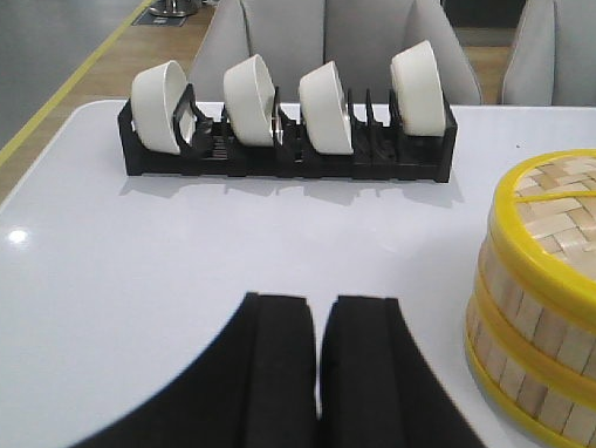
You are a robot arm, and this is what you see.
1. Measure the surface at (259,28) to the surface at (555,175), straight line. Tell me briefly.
It's about 65.9 cm.
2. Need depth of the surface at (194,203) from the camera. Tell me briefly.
The camera is 67.2 cm from the surface at (194,203).
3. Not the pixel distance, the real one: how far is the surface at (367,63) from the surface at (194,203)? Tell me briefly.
Approximately 48.0 cm.
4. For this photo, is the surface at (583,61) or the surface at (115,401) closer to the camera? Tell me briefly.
The surface at (115,401) is closest.
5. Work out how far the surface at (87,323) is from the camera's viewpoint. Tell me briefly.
Roughly 52.0 cm from the viewpoint.
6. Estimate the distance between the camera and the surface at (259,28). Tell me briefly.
It's 97.1 cm away.
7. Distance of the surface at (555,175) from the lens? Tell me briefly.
Close to 44.5 cm.
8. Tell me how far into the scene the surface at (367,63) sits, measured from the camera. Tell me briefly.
Roughly 99.9 cm.
